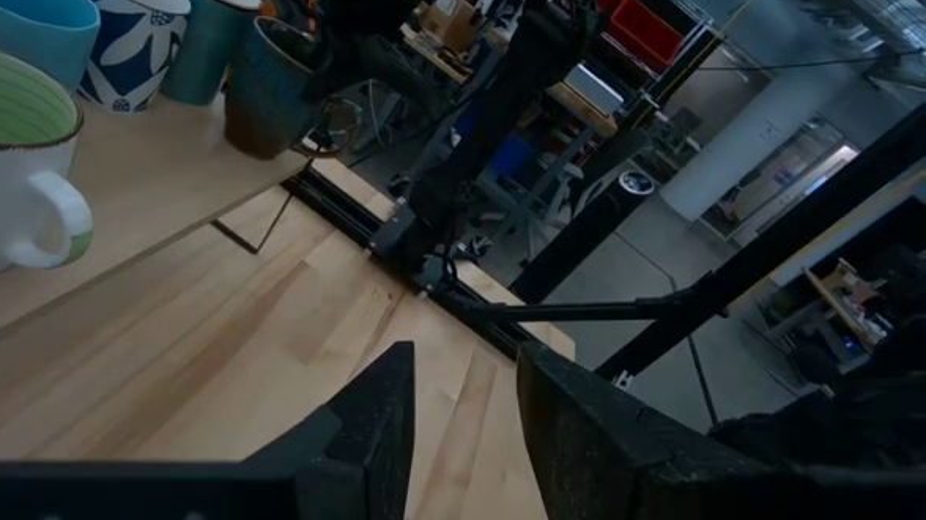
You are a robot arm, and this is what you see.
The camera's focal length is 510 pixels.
Distance from the fingertips to the handle seen at (49, 185): 0.247 meters.
Distance from the fingertips to the white mug seen at (0, 117): 0.306 meters.
Distance from the fingertips to the blue mug seen at (38, 24): 0.372 meters.
